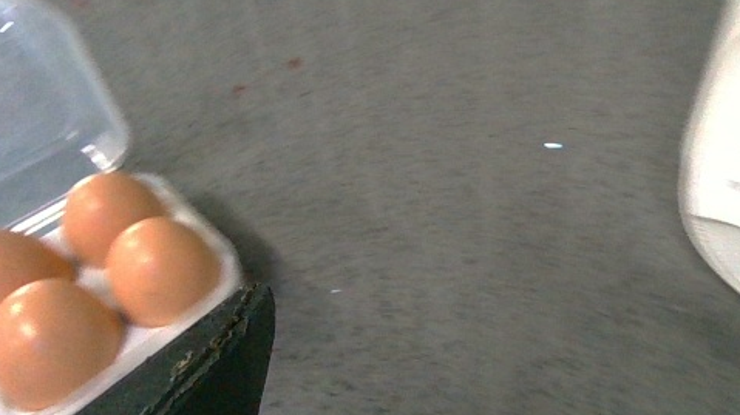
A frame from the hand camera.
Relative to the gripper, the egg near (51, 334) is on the left.
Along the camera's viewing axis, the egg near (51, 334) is 22.0 cm out.
